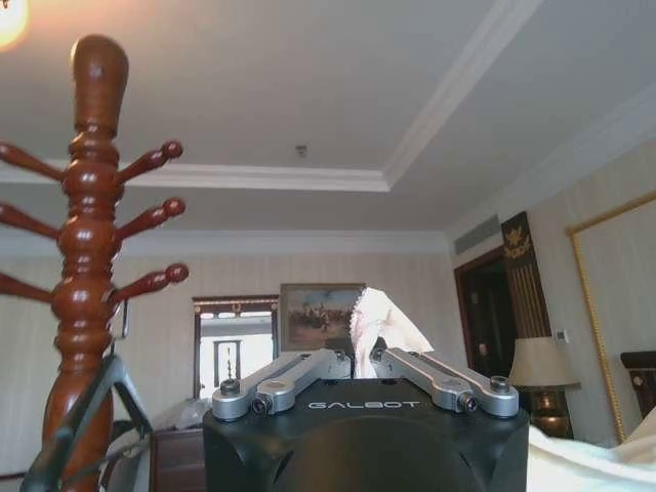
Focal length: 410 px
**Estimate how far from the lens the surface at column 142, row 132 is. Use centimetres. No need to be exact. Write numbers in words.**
two hundred thirty-eight centimetres

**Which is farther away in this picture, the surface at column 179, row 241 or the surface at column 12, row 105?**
the surface at column 179, row 241

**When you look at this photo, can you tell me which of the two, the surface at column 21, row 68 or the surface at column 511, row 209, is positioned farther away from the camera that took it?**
the surface at column 511, row 209

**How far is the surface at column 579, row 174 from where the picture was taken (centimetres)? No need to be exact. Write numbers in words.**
two hundred fifty-eight centimetres

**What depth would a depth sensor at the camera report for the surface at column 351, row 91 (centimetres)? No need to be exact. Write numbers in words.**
two hundred fifteen centimetres

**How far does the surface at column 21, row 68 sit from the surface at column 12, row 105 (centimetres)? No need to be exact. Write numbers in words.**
thirty-four centimetres

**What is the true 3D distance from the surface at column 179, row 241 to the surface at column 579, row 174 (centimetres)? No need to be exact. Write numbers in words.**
three hundred nineteen centimetres

